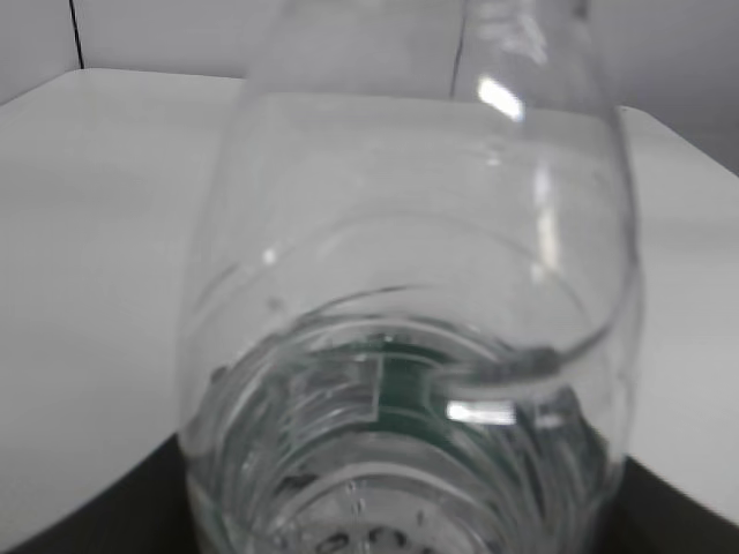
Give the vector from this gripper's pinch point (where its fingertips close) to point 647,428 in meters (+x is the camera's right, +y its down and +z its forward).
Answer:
(0.105, 0.031, 0.102)

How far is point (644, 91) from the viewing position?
0.608 m

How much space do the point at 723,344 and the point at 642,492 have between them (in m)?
0.232

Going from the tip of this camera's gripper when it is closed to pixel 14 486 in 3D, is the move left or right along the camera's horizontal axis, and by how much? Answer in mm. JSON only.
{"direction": "left", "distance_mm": 115}

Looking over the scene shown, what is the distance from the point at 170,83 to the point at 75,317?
37.1 cm

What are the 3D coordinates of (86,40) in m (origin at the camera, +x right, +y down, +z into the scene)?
(-0.295, -0.226, 0.597)

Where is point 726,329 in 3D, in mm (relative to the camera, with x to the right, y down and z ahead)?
(175, 35, 281)

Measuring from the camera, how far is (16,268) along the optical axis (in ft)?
0.932

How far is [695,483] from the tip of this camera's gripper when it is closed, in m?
0.145

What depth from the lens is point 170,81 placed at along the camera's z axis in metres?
0.570

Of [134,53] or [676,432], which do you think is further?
[134,53]

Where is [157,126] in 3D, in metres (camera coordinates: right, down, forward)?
(-0.173, -0.108, 0.466)

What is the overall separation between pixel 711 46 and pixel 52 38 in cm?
64.8

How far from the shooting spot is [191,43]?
23.42 inches

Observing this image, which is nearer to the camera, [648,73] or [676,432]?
[676,432]

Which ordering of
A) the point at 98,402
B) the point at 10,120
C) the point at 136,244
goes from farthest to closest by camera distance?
the point at 10,120, the point at 136,244, the point at 98,402

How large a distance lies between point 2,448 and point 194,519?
0.148m

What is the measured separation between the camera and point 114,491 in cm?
8.0

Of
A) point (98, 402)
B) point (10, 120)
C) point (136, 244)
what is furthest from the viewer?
point (10, 120)

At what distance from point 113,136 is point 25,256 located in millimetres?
176

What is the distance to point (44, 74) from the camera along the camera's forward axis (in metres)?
0.545

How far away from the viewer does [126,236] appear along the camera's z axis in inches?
12.61

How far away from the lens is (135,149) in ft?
1.388

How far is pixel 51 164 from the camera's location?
0.392m

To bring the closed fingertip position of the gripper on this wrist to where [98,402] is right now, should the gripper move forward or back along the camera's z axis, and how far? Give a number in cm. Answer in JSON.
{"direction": "forward", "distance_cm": 9.6}

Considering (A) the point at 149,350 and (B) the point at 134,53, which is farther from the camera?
(B) the point at 134,53
